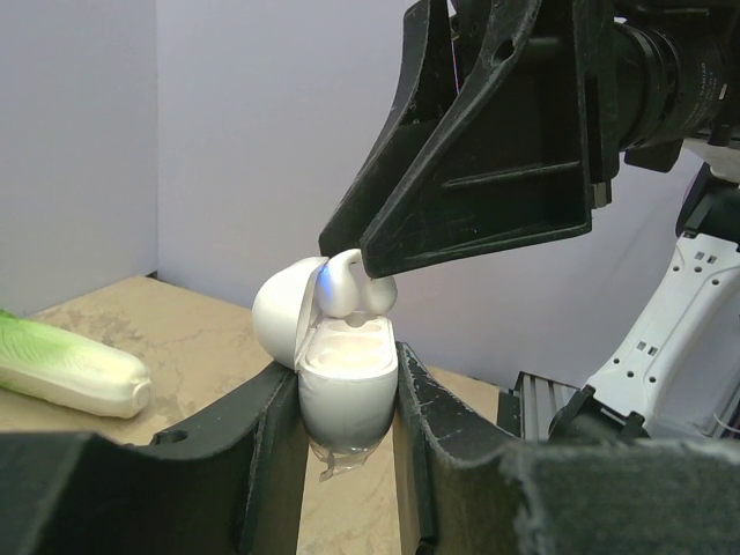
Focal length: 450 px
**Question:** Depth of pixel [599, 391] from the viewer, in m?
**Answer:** Roughly 0.432 m

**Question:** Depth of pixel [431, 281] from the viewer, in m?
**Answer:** Roughly 0.761 m

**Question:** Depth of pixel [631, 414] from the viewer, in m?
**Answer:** Roughly 0.414 m

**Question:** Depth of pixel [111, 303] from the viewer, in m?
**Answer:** Roughly 0.748 m

